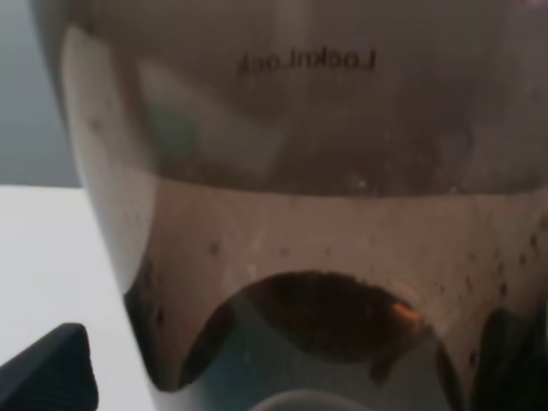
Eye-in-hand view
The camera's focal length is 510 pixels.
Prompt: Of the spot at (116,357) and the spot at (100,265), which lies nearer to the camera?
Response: Of the spot at (100,265) and the spot at (116,357), the one nearer the lens is the spot at (116,357).

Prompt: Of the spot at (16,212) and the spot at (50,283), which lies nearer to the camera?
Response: Of the spot at (50,283) and the spot at (16,212), the one nearer the lens is the spot at (50,283).

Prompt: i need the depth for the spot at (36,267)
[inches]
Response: The spot at (36,267) lies at roughly 10.0 inches from the camera.

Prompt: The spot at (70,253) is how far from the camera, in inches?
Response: The z-distance from the camera to the spot at (70,253) is 10.3 inches.

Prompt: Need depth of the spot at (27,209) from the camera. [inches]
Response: The distance between the lens and the spot at (27,209) is 11.2 inches.

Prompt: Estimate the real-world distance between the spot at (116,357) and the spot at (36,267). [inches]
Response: The 3D distance between the spot at (116,357) and the spot at (36,267) comes to 2.8 inches.

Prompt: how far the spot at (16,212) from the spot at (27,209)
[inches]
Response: The vector from the spot at (16,212) to the spot at (27,209) has a length of 0.2 inches.

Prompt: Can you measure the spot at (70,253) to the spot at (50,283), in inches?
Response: The real-world distance between the spot at (70,253) and the spot at (50,283) is approximately 0.8 inches.

